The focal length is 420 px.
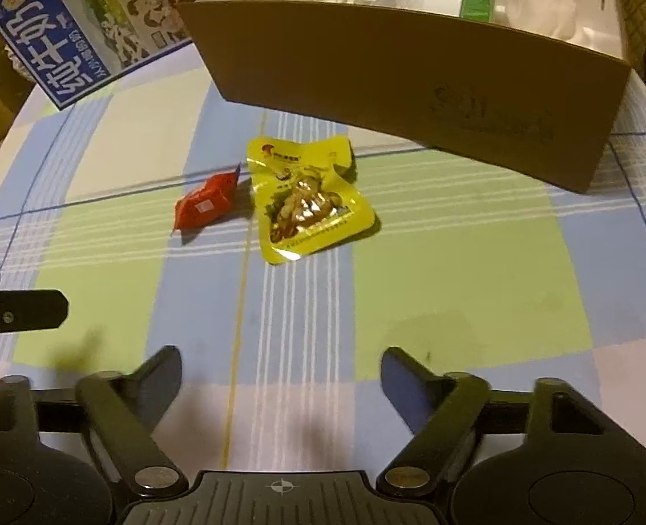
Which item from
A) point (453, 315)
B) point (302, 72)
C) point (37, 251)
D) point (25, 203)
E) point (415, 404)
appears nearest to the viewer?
point (415, 404)

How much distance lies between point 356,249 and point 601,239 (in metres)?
0.176

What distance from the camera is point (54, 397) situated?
0.250ft

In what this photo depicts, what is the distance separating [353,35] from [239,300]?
0.642ft

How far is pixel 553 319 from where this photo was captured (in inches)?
9.26

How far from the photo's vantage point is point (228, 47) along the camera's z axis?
322mm

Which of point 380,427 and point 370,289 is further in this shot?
point 370,289

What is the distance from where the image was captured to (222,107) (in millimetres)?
393

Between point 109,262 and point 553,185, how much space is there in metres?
0.360

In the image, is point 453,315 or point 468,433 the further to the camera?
point 453,315

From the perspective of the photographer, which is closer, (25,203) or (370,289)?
(370,289)

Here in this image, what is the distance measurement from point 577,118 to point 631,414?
0.180 meters

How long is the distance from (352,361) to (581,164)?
0.202 m

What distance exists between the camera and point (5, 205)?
0.408 m

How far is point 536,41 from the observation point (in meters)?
0.191

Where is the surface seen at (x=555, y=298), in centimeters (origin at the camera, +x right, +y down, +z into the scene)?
(14.7, 2.3, 24.1)

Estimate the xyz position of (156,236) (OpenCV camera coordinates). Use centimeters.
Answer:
(-13.7, -2.1, 33.3)

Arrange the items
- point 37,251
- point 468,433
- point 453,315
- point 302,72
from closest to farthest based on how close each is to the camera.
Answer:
1. point 468,433
2. point 453,315
3. point 302,72
4. point 37,251

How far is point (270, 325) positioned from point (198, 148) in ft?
0.636

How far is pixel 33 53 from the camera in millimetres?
390

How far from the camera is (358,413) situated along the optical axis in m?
0.234

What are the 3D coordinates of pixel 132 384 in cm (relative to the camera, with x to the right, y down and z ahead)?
(-4.7, 3.1, 9.6)

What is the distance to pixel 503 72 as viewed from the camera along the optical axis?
22.2 centimetres
